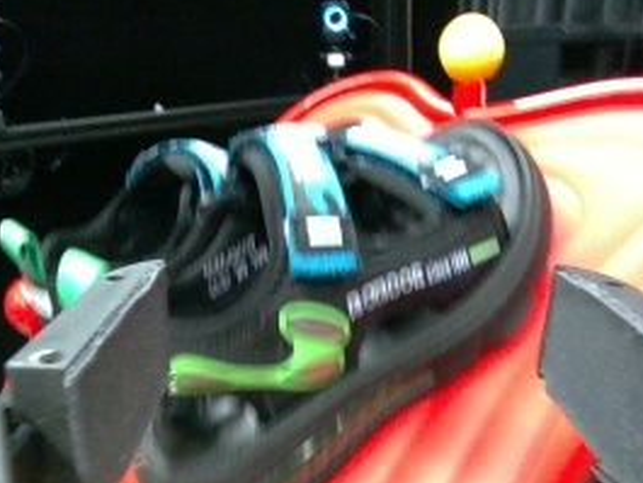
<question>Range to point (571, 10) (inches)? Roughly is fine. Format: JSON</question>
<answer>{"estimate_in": 69}</answer>
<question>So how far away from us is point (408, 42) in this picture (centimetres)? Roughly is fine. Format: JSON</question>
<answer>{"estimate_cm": 156}</answer>
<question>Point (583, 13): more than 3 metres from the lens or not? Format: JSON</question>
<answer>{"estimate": false}</answer>
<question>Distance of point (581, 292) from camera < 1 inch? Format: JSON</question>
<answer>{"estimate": false}</answer>
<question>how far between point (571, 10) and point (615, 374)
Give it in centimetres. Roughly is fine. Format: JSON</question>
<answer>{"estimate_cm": 199}</answer>
